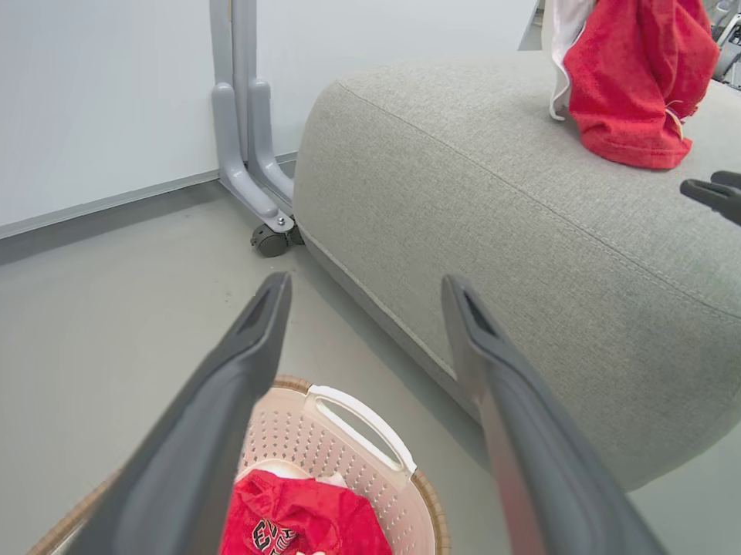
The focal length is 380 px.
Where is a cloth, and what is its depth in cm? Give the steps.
Position in the image: (641, 58)
Edges: (571, 84), (708, 84)
Apparent size = 708 - 571 = 137 px
Physical size ≈ 11.9 cm
Distance = focal length · physical size / apparent size = 380 · 11.9 / 137 = 33.0 cm
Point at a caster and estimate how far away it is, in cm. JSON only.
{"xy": [270, 241], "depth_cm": 66.6}
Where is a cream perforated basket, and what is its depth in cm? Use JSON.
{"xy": [304, 444], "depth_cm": 40.2}
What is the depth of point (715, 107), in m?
0.571
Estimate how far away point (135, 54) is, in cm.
52.1
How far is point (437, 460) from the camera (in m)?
0.476
